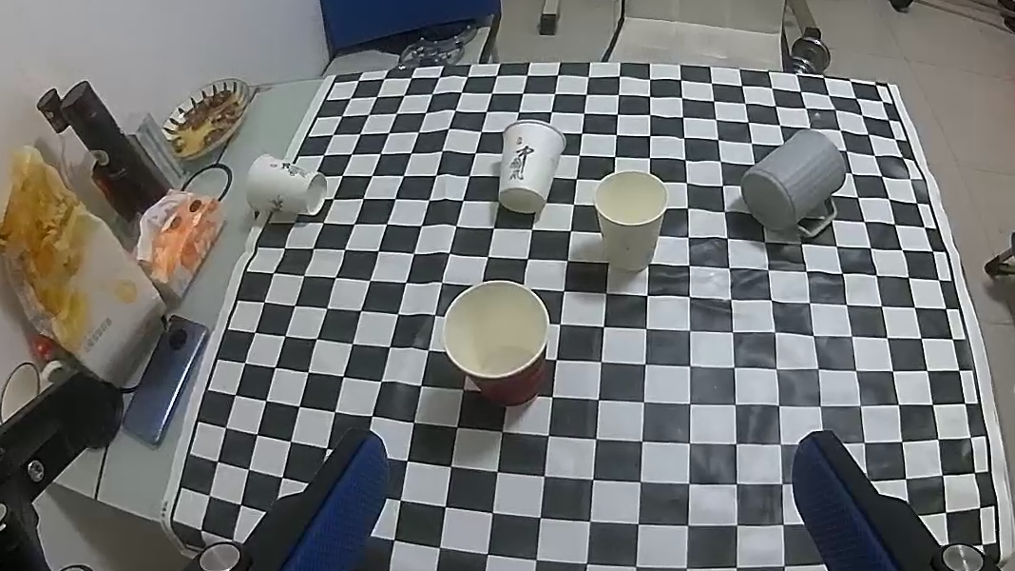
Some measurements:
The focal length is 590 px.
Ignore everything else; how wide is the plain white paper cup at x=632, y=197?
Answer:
approximately 6.1 cm
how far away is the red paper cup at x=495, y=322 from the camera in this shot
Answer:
approximately 48.1 cm
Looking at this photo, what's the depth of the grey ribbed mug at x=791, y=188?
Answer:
approximately 59.4 cm
